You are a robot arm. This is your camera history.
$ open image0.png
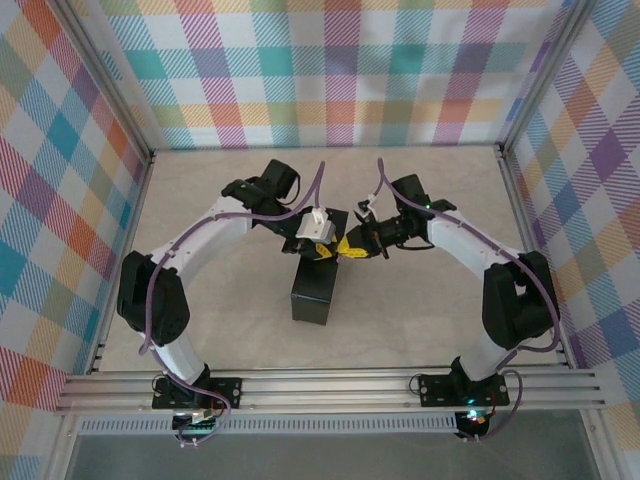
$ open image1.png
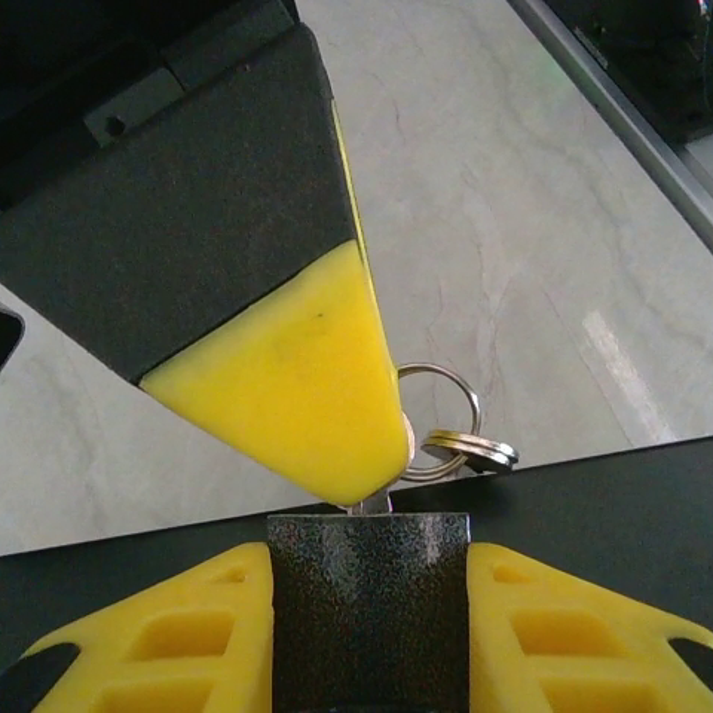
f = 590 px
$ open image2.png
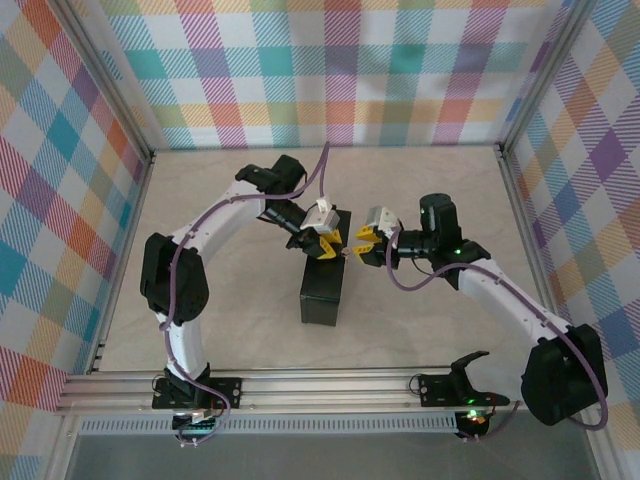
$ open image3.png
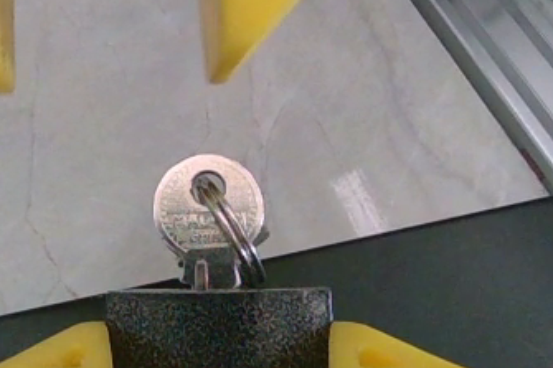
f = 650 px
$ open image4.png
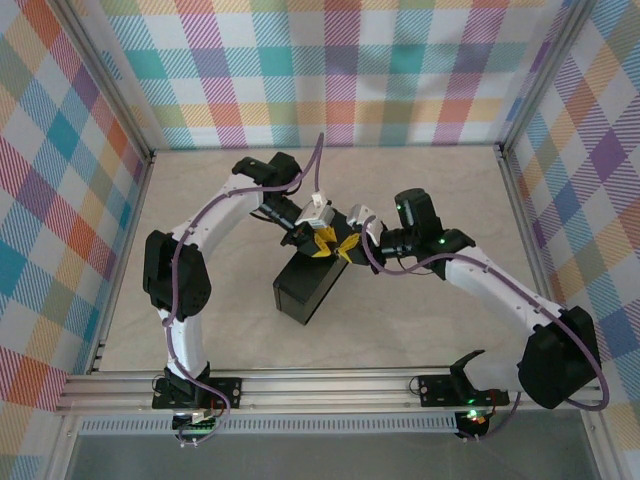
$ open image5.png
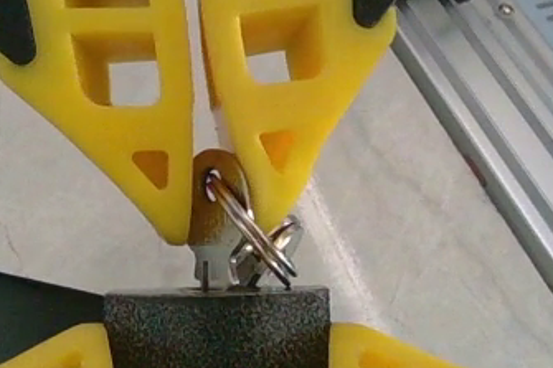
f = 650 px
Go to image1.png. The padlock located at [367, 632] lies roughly 0.4 inches from the fingertips.
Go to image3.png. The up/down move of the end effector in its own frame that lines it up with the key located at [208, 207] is 0.7 inches up.
